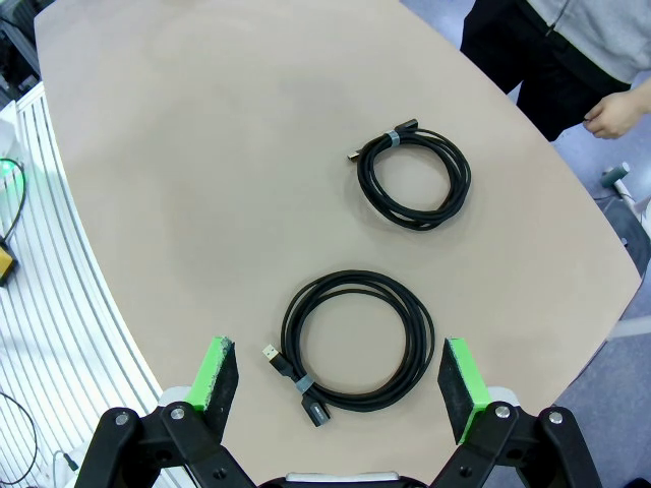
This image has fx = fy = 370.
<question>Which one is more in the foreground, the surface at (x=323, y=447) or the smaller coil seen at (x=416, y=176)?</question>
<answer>surface at (x=323, y=447)</answer>
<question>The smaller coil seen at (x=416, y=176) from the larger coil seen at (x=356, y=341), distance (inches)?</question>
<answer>8.2</answer>
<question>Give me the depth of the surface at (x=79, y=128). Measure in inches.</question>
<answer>17.5</answer>
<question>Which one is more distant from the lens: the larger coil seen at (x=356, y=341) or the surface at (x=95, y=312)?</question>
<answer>surface at (x=95, y=312)</answer>
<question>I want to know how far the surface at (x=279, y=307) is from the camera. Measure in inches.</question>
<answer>15.2</answer>
